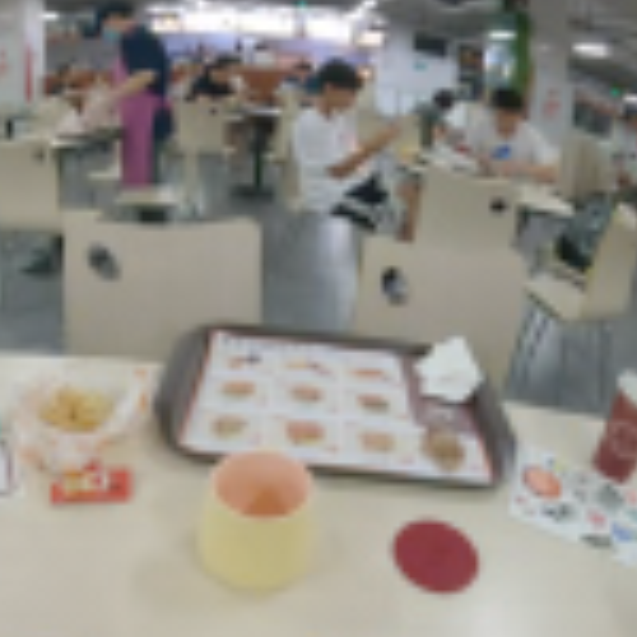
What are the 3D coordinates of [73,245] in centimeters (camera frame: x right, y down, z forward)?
(-42.0, -14.8, 92.0)

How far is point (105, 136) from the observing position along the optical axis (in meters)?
2.756

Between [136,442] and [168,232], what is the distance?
0.454 meters

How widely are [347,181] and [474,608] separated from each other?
7.918 feet

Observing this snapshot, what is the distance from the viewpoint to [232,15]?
7.127 m

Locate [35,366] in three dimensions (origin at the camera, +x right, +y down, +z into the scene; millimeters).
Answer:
(-397, 53, 717)

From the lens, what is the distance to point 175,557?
455 mm

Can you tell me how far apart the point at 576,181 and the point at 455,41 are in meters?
2.577

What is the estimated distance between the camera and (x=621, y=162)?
6278 millimetres

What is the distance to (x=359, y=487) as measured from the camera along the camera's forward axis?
1.899ft

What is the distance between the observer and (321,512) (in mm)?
536

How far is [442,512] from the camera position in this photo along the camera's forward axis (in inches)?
22.06

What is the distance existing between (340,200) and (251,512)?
233.8 cm

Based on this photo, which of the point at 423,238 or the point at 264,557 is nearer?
the point at 264,557

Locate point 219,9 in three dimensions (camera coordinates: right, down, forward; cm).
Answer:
(-110.1, -461.8, 708.7)

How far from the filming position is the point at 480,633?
426 mm

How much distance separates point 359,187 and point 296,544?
2.422 meters

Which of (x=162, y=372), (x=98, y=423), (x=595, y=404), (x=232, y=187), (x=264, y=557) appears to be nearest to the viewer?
(x=264, y=557)

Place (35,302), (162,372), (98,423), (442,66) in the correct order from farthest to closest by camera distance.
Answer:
(442,66)
(35,302)
(162,372)
(98,423)

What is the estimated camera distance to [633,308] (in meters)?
4.064

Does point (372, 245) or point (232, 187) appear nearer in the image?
point (372, 245)

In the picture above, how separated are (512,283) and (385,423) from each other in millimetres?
508

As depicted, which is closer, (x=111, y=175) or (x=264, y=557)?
(x=264, y=557)
